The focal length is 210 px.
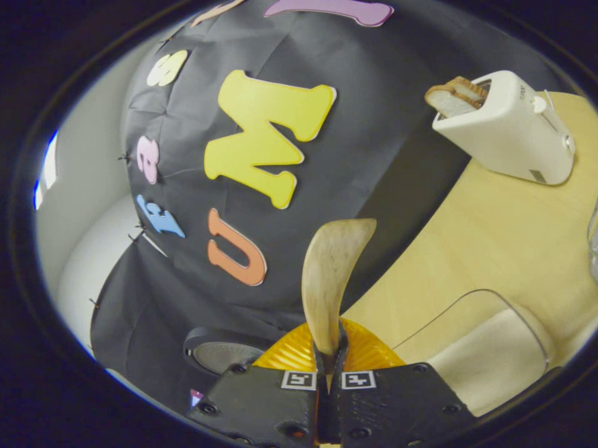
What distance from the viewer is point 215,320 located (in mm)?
960

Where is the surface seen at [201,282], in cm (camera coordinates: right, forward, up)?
(-53.1, 96.2, -33.5)

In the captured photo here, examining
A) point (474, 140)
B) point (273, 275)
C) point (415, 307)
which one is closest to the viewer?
point (474, 140)

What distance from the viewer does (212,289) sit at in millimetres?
965

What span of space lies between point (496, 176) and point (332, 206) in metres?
0.381

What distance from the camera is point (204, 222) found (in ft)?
2.346

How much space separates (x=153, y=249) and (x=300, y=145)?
3.669 feet

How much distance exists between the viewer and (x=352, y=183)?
44.7 centimetres

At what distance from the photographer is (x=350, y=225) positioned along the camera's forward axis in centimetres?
9.4

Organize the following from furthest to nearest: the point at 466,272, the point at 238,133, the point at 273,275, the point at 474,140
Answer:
the point at 273,275
the point at 238,133
the point at 466,272
the point at 474,140

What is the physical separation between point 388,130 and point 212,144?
0.451m

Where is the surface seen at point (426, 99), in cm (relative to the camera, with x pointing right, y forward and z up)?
(19.5, 23.0, 24.6)

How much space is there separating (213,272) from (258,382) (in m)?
0.942

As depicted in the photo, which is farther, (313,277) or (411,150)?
(411,150)

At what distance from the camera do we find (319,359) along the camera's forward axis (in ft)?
0.260

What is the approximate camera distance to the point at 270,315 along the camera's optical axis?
0.939m

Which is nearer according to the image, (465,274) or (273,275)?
(465,274)

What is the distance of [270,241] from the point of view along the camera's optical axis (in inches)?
25.02

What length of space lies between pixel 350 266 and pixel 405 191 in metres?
0.407

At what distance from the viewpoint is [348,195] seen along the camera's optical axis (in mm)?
465

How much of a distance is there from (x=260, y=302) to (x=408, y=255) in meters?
0.704

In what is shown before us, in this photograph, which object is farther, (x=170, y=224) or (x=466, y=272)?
(x=170, y=224)

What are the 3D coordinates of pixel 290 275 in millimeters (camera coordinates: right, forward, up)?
(-31, 692, -200)
